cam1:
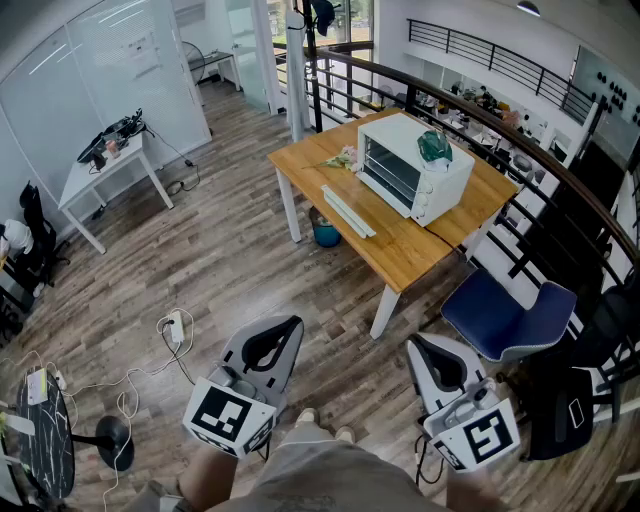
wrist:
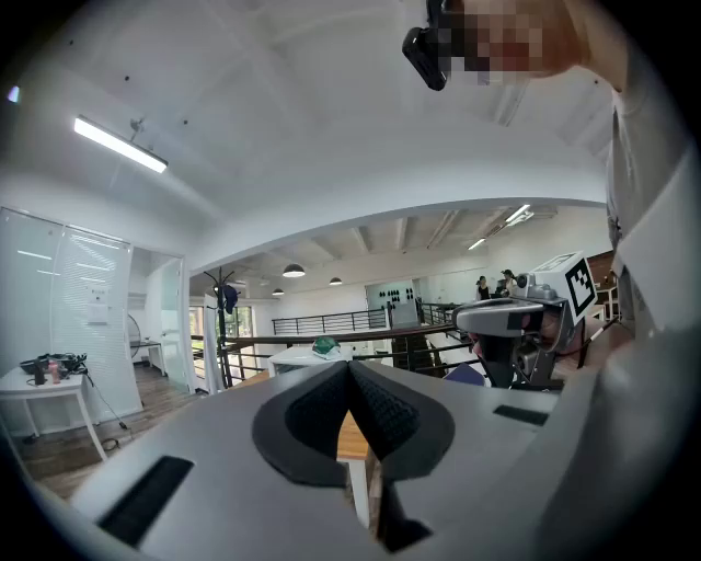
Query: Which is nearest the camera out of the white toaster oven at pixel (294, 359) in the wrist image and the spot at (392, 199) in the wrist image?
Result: That would be the white toaster oven at pixel (294, 359) in the wrist image.
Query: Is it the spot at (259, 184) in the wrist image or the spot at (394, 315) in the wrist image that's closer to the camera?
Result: Closer: the spot at (259, 184) in the wrist image
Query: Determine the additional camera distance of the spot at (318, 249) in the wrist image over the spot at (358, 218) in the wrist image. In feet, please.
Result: The spot at (318, 249) in the wrist image is farther by 13.9 feet.
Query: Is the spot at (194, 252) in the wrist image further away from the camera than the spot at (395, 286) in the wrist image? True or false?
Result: False.
